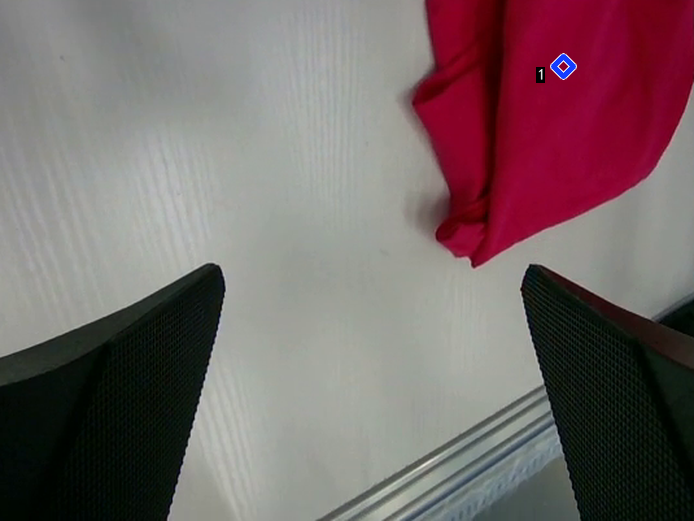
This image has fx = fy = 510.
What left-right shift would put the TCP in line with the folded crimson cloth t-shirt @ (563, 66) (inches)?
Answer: right 4.5 in
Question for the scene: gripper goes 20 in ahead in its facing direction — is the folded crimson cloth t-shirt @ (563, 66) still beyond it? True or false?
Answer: false
